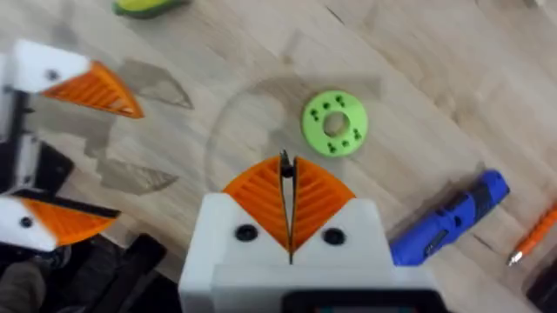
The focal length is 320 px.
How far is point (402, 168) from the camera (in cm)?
47.1
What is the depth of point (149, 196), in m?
0.458
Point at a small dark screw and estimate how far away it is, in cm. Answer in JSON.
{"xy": [26, 222], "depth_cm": 27.5}
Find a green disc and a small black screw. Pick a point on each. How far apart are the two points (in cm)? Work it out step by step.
Green disc: at (333, 103), depth ~ 42.5 cm
Small black screw: at (246, 231), depth ~ 14.2 cm
Offset across the image ~ 13.1 cm
Depth offset = 42.5 - 14.2 = 28.3 cm
Straight-line distance = sqrt(offset across the image**2 + depth offset**2) = sqrt(13.1**2 + 28.3**2) = 31.2 cm
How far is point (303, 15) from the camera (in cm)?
41.8
